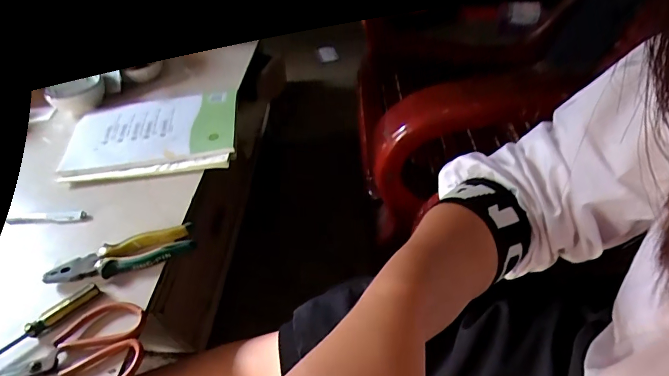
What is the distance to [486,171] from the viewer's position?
31.1 cm

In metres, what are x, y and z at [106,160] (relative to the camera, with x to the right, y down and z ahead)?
(-0.406, -0.049, 0.696)

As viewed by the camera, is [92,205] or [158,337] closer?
[92,205]

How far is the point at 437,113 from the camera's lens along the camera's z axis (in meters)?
0.51

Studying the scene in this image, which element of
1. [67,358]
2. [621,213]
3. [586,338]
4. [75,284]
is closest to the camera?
[621,213]

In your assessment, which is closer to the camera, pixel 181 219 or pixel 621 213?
pixel 621 213

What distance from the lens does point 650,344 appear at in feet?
0.78

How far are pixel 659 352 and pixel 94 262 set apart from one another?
0.59 metres

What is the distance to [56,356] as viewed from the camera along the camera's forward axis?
1.461 feet

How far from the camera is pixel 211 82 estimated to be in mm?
1038

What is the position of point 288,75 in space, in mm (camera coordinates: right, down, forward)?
(-222, -536, 1863)

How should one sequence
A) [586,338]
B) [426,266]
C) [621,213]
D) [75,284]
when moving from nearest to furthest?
[426,266] → [621,213] → [586,338] → [75,284]

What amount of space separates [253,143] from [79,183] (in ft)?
2.18

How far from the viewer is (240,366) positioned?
49.7 centimetres

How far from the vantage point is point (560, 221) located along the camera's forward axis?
0.944 ft

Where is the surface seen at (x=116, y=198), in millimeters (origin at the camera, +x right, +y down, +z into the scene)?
(-347, 17, 621)

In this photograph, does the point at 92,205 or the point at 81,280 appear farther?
the point at 92,205

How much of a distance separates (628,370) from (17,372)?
22.88 inches

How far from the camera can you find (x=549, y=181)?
0.29m

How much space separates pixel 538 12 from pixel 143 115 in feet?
4.82

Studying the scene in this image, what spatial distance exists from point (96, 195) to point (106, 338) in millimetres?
260

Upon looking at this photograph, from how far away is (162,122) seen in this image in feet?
2.45

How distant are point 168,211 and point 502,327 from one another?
19.73 inches
